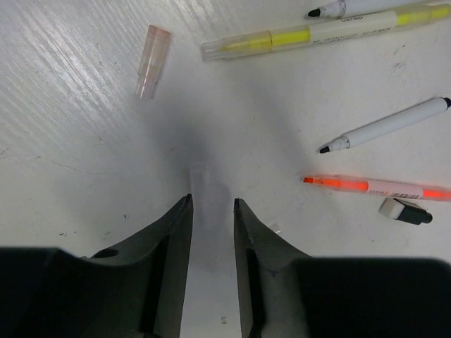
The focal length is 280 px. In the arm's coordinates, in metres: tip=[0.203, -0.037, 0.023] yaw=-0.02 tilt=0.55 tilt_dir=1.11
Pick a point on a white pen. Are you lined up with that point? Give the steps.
White pen: at (437, 105)
Spot straight below the gripper: (207, 189)
Error right in the picture ≈ 0.146 m
Error up in the picture ≈ 0.048 m
Picture right, in the arm's axes = (cos(yaw), sin(yaw)) = (cos(-0.02), sin(-0.02)) = (1.000, -0.020)
Picture up, in the arm's axes = (-sin(yaw), cos(yaw)) = (0.020, 1.000)
Move = error right · picture right + error up · picture up = 0.146 · (1.000, -0.020) + 0.048 · (0.020, 1.000) = (0.147, 0.045) m
Target = tip + move = (0.203, -0.037) + (0.147, 0.045) = (0.350, 0.008) m
Distance to move = √(0.147² + 0.045²) = 0.154 m
Lined up (within 0.02 m)? 0.154 ≥ 0.02, so no
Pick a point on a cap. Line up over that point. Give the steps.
Cap: at (158, 38)
Spot straight below the gripper: (207, 189)
Error right in the picture ≈ -0.022 m
Error up in the picture ≈ 0.082 m
Picture right, in the arm's axes = (cos(yaw), sin(yaw)) = (cos(-0.02), sin(-0.02)) = (1.000, -0.020)
Picture up, in the arm's axes = (-sin(yaw), cos(yaw)) = (0.020, 1.000)
Move = error right · picture right + error up · picture up = -0.022 · (1.000, -0.020) + 0.082 · (0.020, 1.000) = (-0.020, 0.082) m
Target = tip + move = (0.203, -0.037) + (-0.020, 0.082) = (0.183, 0.045) m
Distance to move = √((-0.020)² + 0.082²) = 0.084 m
Lined up before the move (within 0.02 m)? 0.084 ≥ 0.02, so no
